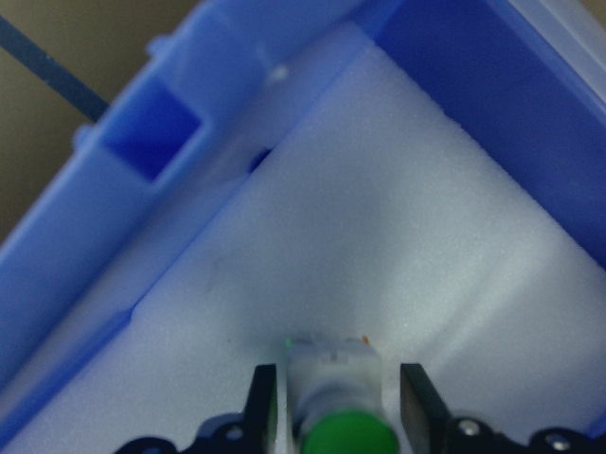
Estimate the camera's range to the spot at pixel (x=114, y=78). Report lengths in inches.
approx. 7.2 inches
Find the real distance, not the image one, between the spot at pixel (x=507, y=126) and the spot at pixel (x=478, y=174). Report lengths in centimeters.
approx. 2.7 centimeters
